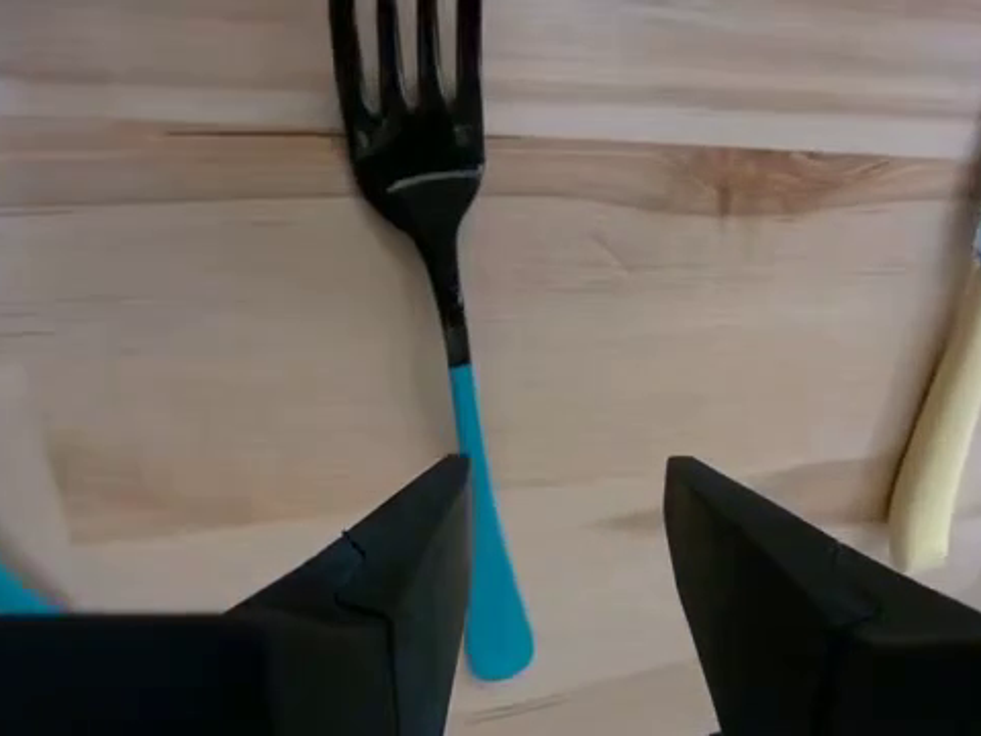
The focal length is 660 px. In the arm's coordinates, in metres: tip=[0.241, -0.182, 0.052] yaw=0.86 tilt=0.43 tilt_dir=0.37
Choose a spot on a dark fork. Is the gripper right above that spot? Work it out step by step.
Dark fork: at (438, 266)
Where the gripper would land: (474, 343)
Error right in the image ≈ -0.008 m
Error up in the image ≈ 0.021 m
Image right, in the arm's axes = (cos(yaw), sin(yaw)) = (cos(0.86), sin(0.86)) = (0.652, 0.758)
Image up, in the arm's axes = (-sin(yaw), cos(yaw)) = (-0.758, 0.652)
Move = error right × image right + error up × image up = -0.008 × (0.652, 0.758) + 0.021 × (-0.758, 0.652) = (-0.021, 0.008) m
Target = tip + move = (0.241, -0.182) + (-0.021, 0.008) = (0.220, -0.174) m
Distance to move = √((-0.021)² + 0.008²) = 0.022 m
Lined up (within 0.02 m)? 0.022 ≥ 0.02, so no
